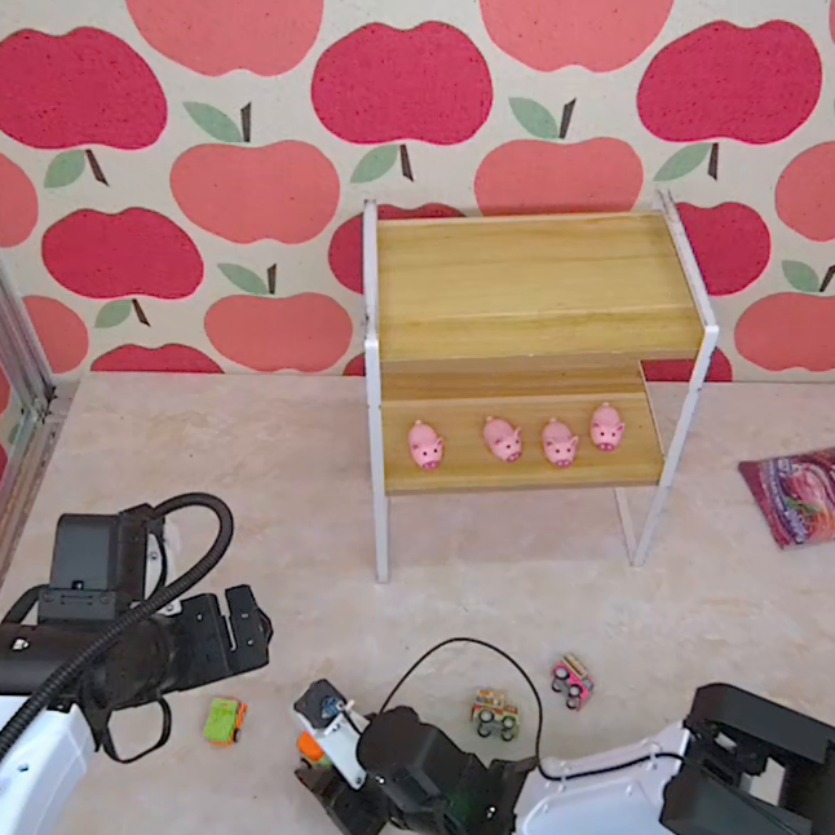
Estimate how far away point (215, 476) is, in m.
1.14
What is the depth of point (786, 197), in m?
1.07
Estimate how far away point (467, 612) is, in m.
1.02
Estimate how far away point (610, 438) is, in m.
0.95
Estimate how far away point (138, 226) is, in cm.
108.8
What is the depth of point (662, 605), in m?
1.03
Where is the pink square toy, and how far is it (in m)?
(506, 442), 0.934 m
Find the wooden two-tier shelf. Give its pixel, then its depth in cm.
(511, 356), 80.0 cm
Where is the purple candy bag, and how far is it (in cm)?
(803, 496), 108.7 cm
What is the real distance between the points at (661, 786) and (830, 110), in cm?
77.5
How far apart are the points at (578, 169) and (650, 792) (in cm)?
71.4
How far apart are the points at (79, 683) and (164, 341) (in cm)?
76.2
